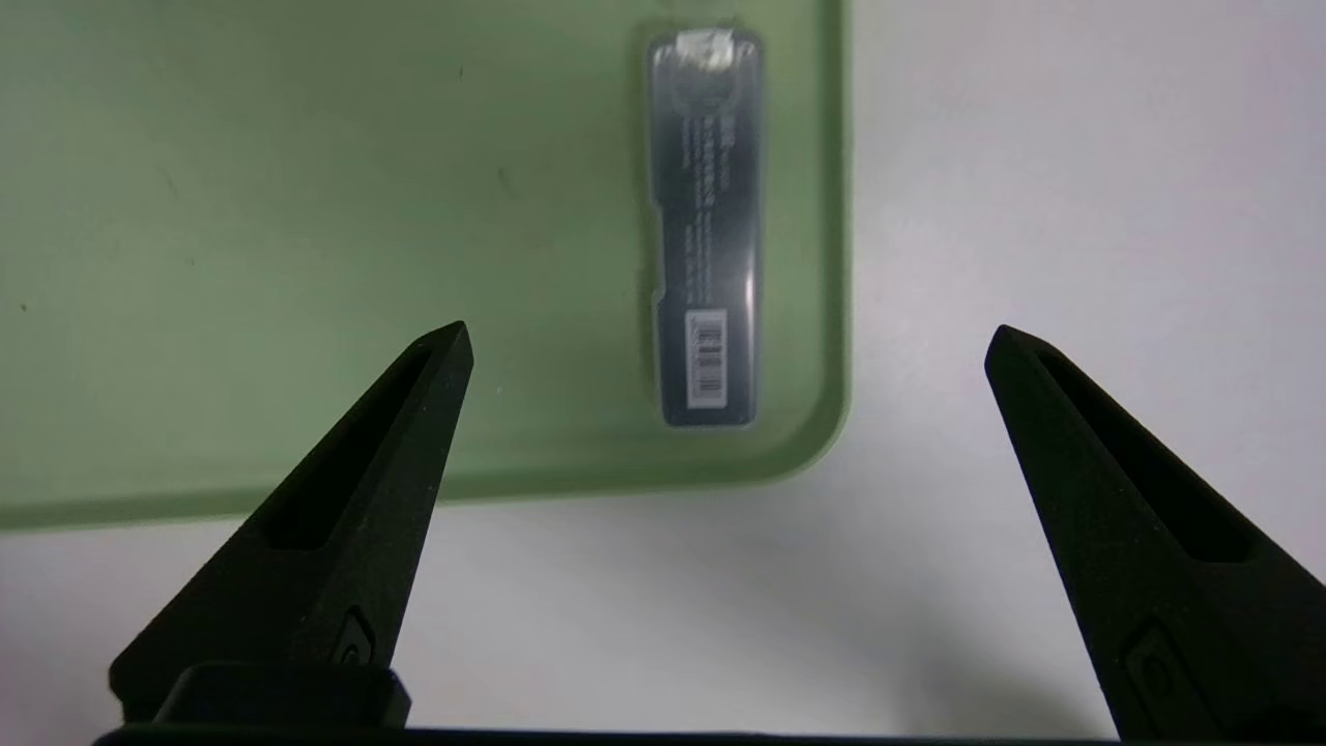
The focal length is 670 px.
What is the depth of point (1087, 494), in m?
0.09
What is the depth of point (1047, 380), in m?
0.10
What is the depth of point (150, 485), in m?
0.27
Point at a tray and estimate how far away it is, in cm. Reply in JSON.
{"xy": [315, 177], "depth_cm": 22.0}
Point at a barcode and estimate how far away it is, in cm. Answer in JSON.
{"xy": [707, 322], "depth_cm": 21.8}
